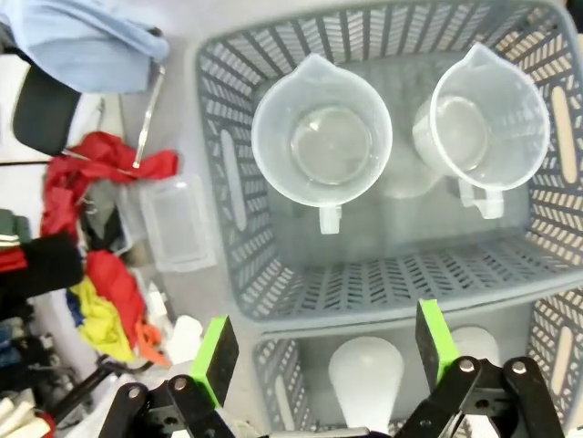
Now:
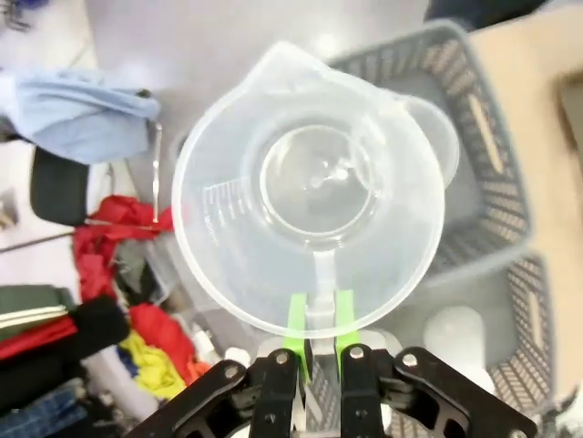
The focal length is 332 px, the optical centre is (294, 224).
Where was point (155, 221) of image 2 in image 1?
[135, 166]
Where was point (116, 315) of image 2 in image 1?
[72, 257]
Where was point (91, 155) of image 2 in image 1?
[85, 83]
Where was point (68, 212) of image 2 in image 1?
[48, 138]
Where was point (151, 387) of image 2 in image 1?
[94, 340]
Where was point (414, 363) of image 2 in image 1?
on the gripper
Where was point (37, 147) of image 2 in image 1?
[32, 65]
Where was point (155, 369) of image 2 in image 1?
[101, 322]
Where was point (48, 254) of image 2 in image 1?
[19, 180]
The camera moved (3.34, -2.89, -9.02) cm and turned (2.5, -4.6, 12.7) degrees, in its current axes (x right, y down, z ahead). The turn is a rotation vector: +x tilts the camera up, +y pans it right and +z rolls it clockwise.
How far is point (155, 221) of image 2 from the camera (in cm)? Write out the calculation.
Match in image 1: (135, 166)
Lens distortion: too large to triangulate
Estimated depth ~ 146.3 cm
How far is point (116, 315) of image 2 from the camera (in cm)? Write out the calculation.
Match in image 1: (72, 257)
Lens distortion: too large to triangulate
Estimated depth ~ 122.7 cm
